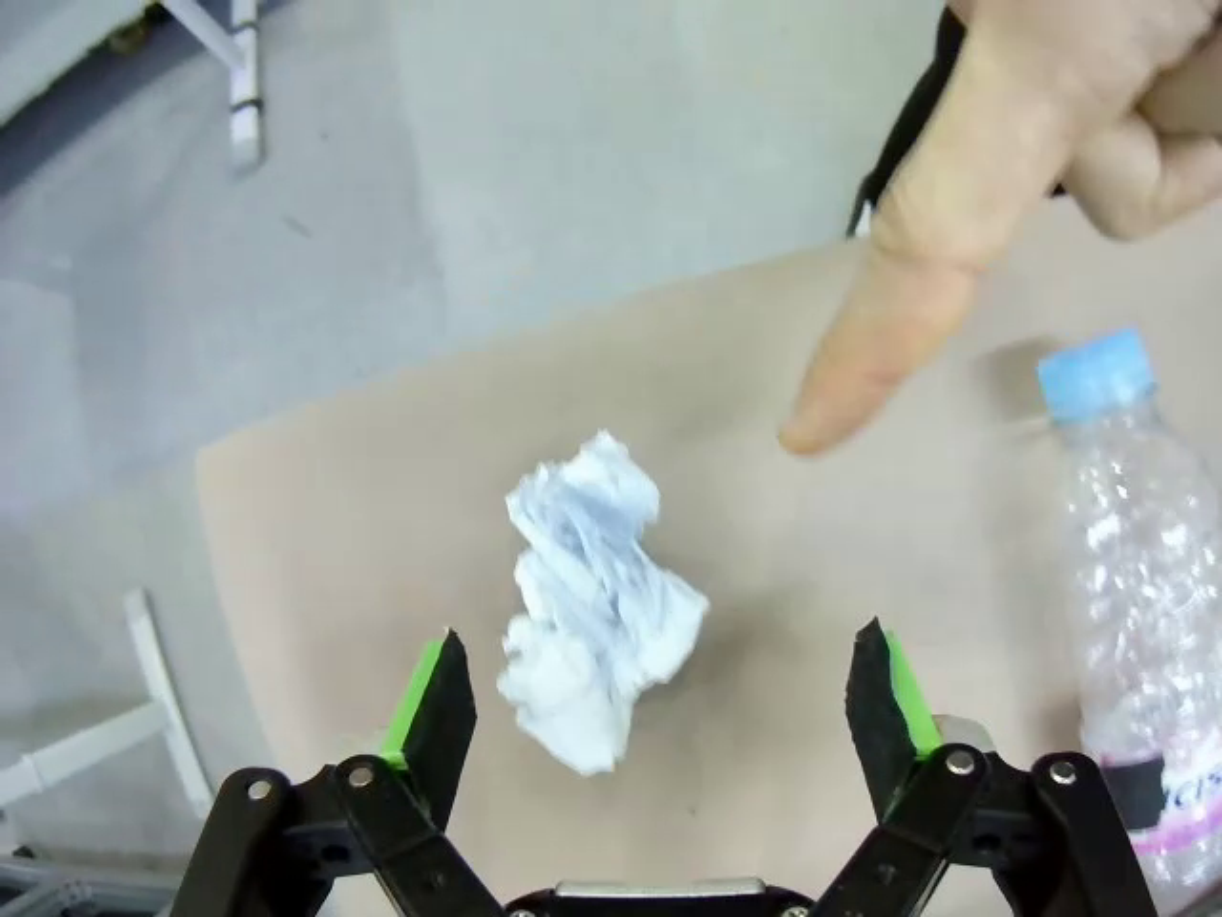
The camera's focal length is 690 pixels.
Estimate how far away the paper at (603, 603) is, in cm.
17.5
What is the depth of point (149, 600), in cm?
113.8
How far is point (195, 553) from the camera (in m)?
1.127
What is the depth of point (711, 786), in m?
0.185
